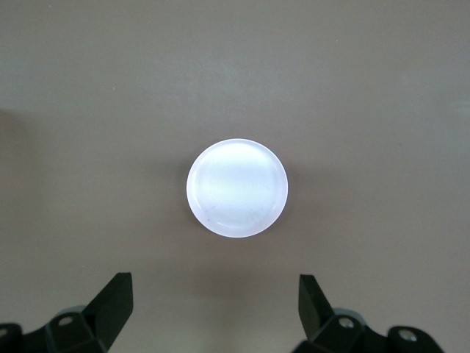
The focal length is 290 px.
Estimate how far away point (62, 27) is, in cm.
47.5
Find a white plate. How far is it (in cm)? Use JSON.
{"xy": [237, 178], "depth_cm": 52.6}
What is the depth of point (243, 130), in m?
0.515
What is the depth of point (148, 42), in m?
0.483
